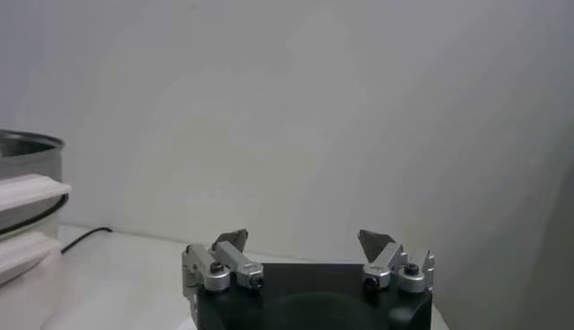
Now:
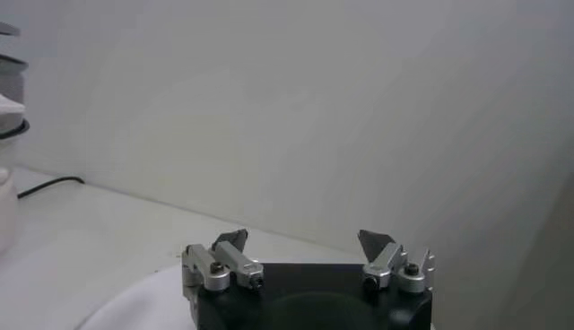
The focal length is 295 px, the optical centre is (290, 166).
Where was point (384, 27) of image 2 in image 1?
[371, 59]
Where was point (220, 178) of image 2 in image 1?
[237, 214]
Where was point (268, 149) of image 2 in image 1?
[278, 182]
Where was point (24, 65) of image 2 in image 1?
[61, 144]
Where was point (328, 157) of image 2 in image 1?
[335, 183]
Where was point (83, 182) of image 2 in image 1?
[111, 231]
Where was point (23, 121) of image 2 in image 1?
[64, 195]
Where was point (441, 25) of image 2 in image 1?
[423, 51]
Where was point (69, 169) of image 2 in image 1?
[98, 219]
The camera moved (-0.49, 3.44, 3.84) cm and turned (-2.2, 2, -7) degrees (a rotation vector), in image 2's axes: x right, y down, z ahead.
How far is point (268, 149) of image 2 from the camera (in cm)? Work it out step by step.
Match in image 1: (278, 182)
Lens distortion: small
With the camera's turn undone = (278, 182) rotated by (2.2, -2, 7) degrees = (267, 168)
Shift in y = 168 - 149 = 19 px
Pixels from centre = 168 - 166 = 2 px
Depth = (focal length * move down - pixels from centre * move ahead) / shift = (295 * 3.44 - 2 * 3.84) / 19 = (1014.8 - 7.68) / 19 = 1007.12 / 19 = 53.0 cm
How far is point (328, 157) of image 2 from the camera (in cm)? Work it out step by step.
Match in image 1: (335, 183)
Lens distortion: small
With the camera's turn undone = (335, 183) rotated by (2.2, -2, 7) degrees = (323, 176)
Shift in y = 176 - 157 = 19 px
Pixels from centre = 176 - 166 = 10 px
Depth = (focal length * move down - pixels from centre * move ahead) / shift = (295 * 3.44 - 10 * 3.84) / 19 = (1014.8 - 38.4) / 19 = 976.4 / 19 = 51.4 cm
